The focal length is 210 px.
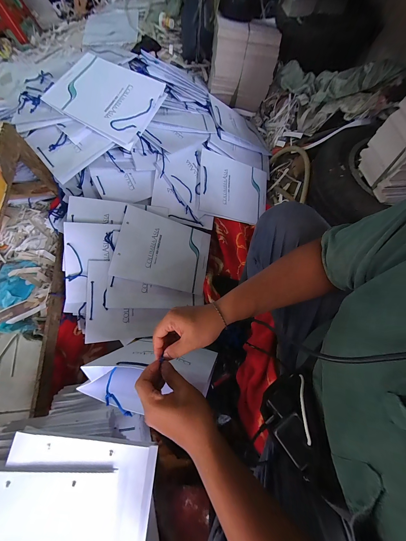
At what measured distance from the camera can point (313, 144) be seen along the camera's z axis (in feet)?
2.984

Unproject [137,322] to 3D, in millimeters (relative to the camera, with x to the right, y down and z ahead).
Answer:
(-223, 178, 709)

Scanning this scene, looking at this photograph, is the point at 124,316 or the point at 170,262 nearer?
the point at 124,316

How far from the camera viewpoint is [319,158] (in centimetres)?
87.4

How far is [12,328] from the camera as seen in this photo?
74.6 centimetres

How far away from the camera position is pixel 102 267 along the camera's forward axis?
2.267 ft

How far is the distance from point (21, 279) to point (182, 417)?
35.91 inches

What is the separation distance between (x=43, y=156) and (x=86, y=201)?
21.0 cm

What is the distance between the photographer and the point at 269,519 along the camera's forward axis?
0.818 feet

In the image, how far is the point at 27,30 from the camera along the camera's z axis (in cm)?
136.3

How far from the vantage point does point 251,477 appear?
0.288 metres

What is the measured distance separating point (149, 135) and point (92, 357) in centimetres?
83.4

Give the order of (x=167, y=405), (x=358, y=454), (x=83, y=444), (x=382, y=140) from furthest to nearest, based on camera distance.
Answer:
1. (x=382, y=140)
2. (x=83, y=444)
3. (x=167, y=405)
4. (x=358, y=454)

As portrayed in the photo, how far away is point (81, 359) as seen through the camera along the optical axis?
728 mm

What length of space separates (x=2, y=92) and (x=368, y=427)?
2094mm

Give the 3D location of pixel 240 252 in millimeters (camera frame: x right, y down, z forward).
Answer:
(158, -76, 869)

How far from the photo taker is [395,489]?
190mm

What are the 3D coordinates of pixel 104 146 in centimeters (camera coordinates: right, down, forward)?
(-33.8, -42.6, 71.2)

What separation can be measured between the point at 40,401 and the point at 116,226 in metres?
0.577

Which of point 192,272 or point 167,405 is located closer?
point 167,405

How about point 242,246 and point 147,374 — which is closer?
point 147,374

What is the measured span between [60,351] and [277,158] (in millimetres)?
1205

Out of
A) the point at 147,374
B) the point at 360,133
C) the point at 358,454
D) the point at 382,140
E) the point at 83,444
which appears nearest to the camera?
the point at 358,454
